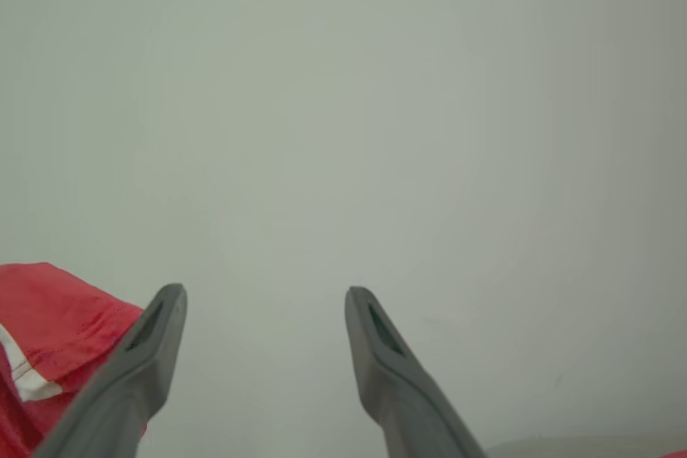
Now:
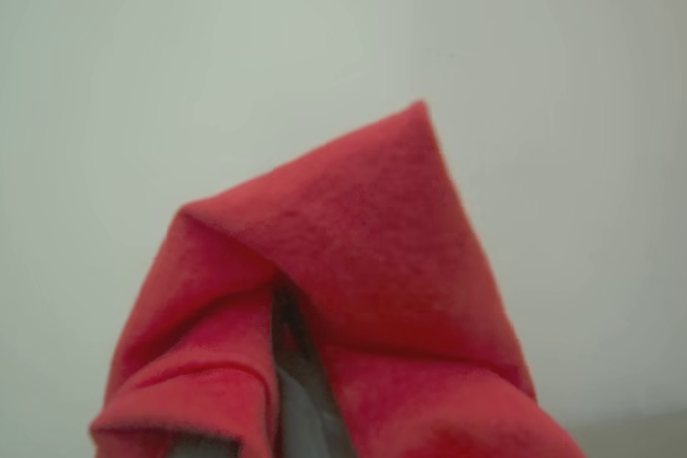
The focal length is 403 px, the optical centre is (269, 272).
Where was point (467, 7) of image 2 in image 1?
out of view
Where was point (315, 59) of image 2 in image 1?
out of view
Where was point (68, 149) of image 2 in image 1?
[304, 83]
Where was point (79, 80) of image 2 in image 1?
[310, 2]
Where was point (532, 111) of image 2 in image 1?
out of view
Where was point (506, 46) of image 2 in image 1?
out of view
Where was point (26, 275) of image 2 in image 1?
[270, 222]
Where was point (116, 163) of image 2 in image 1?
[354, 89]
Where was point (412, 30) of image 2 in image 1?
out of view
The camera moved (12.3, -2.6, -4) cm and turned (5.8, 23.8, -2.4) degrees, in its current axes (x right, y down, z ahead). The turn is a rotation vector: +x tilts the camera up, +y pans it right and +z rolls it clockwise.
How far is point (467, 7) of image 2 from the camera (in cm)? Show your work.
Same point in image 1: out of view, so can't triangulate
Estimated depth ≈ 65.2 cm
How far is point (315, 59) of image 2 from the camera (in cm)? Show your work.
Same point in image 1: out of view, so can't triangulate
Estimated depth ≈ 63.4 cm
